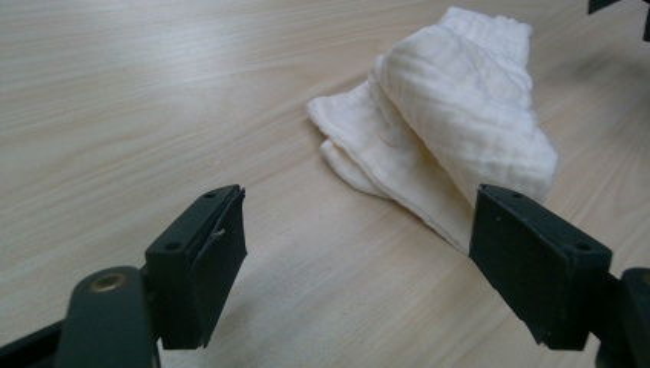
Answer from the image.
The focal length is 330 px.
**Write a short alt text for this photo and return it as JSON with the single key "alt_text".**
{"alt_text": "A folded white cloth on a pale wood-grain surface, seen between two black gripper jaws"}

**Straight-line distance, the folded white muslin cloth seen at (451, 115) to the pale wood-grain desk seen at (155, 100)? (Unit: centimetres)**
Approximately 14.9cm.

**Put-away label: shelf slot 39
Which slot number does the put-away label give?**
Slot 39

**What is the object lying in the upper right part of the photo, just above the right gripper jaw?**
A folded white cloth

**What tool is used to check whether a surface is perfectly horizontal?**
A spirit level

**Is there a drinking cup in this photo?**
No, there is no drinking cup in view.

